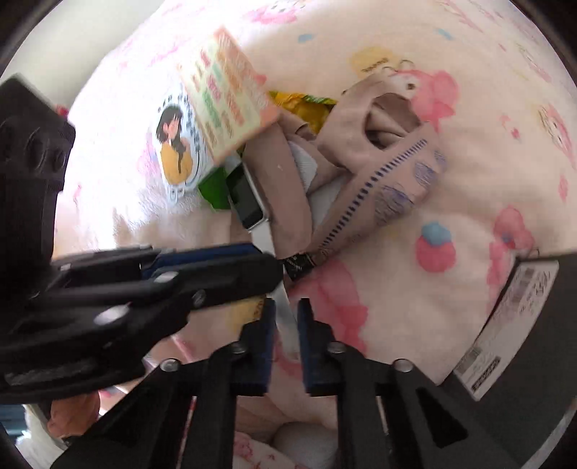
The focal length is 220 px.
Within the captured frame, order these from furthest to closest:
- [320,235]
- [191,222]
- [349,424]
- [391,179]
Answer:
1. [191,222]
2. [320,235]
3. [391,179]
4. [349,424]

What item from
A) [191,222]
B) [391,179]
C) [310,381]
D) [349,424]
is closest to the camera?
[349,424]

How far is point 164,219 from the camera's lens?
0.150 meters

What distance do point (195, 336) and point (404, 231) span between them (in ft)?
0.493

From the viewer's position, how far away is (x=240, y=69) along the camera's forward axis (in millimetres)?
102

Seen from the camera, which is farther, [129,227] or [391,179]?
[129,227]

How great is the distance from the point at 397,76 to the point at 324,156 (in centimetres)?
9.4

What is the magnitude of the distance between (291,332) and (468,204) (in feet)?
0.427

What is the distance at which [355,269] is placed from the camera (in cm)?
11.8

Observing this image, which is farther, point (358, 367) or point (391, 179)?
point (391, 179)

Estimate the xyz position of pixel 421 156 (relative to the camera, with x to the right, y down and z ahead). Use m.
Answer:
(0.076, -0.051, 0.101)

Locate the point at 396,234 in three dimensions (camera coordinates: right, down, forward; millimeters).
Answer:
(60, -7, 112)

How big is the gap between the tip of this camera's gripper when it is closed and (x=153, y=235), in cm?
11.7

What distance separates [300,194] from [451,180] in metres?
0.093

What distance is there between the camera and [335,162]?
114mm

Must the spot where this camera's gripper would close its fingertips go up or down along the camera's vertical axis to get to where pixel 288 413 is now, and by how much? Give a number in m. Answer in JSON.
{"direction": "down", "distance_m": 0.076}

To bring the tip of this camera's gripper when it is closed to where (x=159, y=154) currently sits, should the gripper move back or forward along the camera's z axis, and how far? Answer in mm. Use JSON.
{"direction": "forward", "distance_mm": 23}

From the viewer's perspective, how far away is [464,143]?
3.85 inches

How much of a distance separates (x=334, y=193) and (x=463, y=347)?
12.3cm

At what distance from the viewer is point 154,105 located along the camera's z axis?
0.167 m

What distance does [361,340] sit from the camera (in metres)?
0.111

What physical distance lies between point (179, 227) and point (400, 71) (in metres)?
0.202

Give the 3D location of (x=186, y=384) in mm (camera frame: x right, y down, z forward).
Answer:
(-36, 50, 63)

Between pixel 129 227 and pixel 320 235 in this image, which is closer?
pixel 320 235

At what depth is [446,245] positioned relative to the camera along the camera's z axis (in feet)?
0.332

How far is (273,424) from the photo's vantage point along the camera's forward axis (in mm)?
124

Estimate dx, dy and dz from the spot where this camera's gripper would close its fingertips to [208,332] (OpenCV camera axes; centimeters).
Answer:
(-5.4, 2.2, 0.9)
